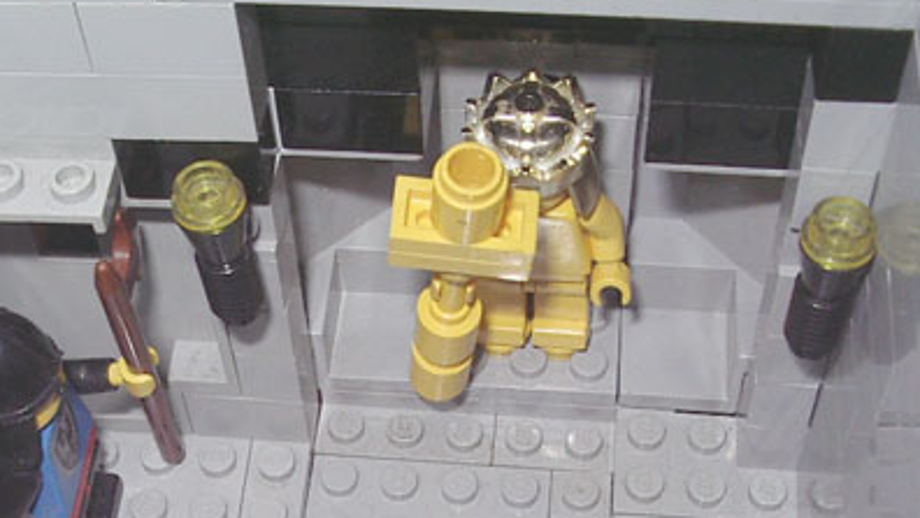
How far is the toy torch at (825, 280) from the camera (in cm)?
16.9
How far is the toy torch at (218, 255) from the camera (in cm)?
17.7
